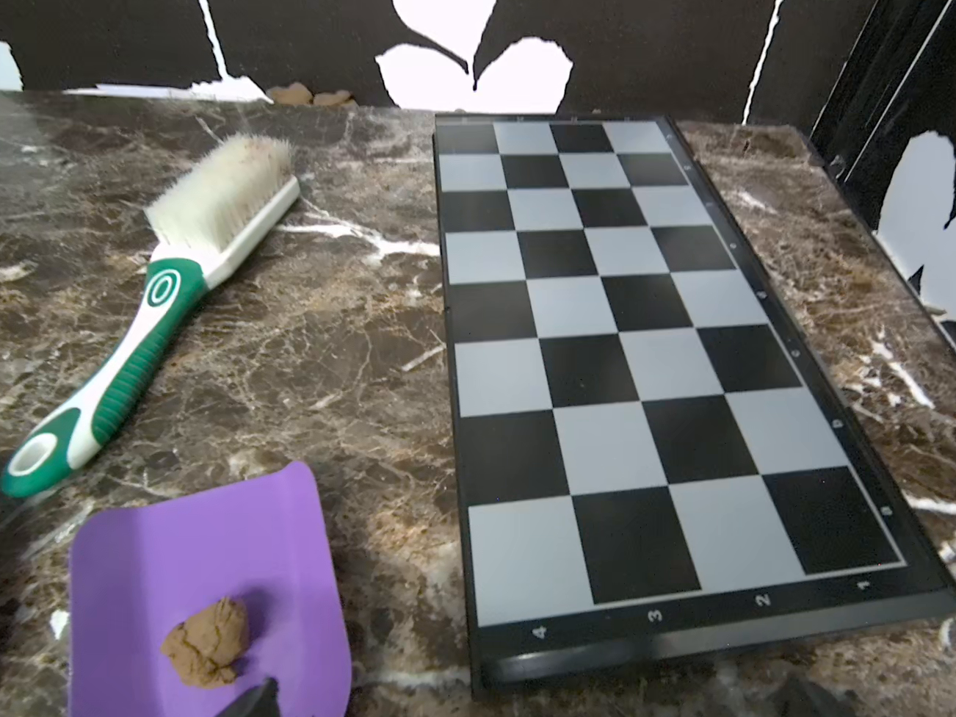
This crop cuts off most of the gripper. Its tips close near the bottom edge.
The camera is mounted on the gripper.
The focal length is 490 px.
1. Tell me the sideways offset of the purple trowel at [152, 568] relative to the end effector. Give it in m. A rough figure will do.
0.11m left.
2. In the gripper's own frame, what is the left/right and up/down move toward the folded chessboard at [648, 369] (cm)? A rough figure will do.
5cm right, then 2cm up.
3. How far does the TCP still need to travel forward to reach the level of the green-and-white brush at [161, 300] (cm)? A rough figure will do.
Approx. 15cm.
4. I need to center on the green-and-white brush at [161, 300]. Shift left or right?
Left.
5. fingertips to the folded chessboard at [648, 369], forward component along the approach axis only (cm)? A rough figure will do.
Approx. 11cm.
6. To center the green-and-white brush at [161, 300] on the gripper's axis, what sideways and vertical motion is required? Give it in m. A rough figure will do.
0.16m left, then 0.04m up.
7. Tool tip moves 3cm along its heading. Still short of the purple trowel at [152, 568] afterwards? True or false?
True.
